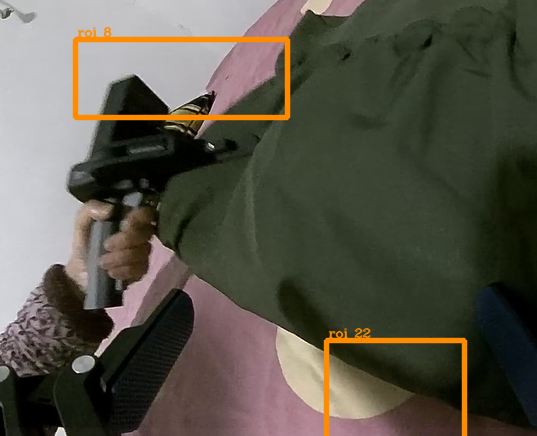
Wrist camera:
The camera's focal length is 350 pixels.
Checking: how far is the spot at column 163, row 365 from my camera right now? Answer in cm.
9.5

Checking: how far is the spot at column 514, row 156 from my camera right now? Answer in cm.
8.8

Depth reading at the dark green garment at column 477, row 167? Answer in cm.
9.9

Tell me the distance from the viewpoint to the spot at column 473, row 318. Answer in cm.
8.7

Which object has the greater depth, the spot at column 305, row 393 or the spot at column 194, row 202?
spot at column 194, row 202

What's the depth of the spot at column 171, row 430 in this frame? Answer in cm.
24.8

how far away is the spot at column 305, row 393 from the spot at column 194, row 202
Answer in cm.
16.2

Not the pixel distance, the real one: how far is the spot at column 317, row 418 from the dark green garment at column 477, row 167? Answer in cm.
12.6

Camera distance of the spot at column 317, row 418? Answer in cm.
13.8

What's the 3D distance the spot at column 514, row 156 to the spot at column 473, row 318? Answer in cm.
5.4

